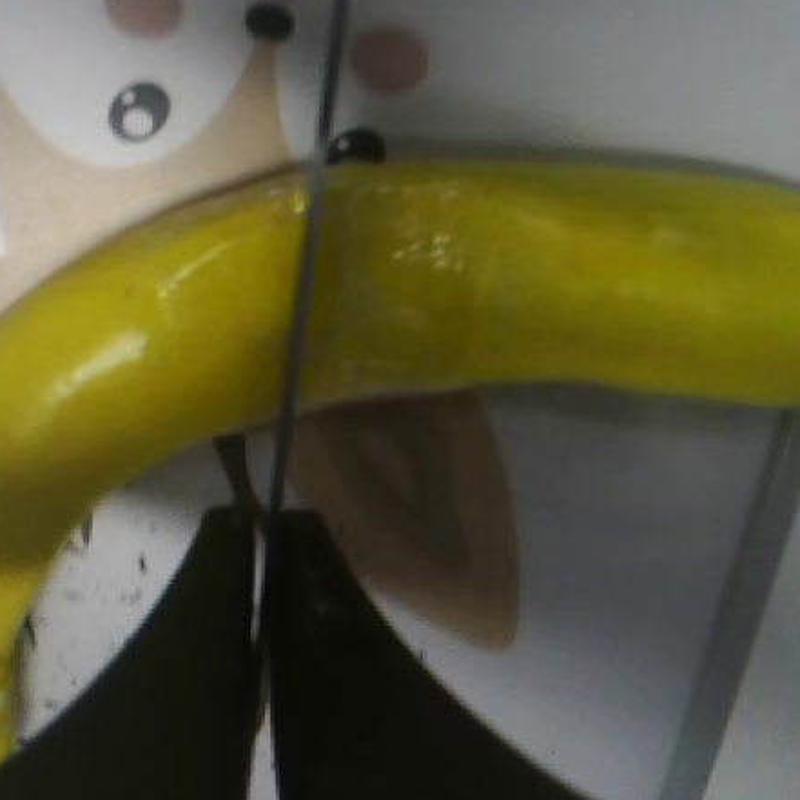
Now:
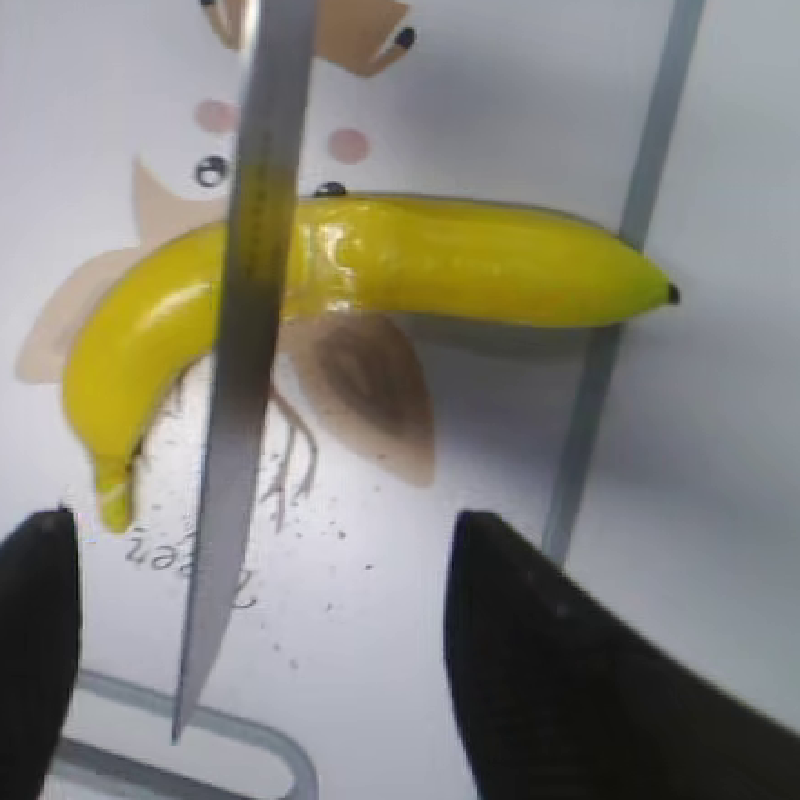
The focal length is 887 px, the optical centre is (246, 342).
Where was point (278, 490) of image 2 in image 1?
hidden
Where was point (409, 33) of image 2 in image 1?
out of view
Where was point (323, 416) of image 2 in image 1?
hidden
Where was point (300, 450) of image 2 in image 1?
hidden
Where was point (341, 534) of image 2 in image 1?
hidden
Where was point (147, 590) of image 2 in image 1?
out of view
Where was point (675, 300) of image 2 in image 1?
out of view
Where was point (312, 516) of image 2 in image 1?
hidden
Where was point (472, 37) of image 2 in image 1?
out of view
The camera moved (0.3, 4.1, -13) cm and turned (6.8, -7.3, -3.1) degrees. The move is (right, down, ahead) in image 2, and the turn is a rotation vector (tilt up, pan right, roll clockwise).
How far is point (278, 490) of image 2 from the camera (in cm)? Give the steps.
Match in image 1: hidden, so can't triangulate
Depth ≈ 29.7 cm
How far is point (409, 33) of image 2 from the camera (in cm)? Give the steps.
Match in image 1: out of view, so can't triangulate
Depth ≈ 27.7 cm
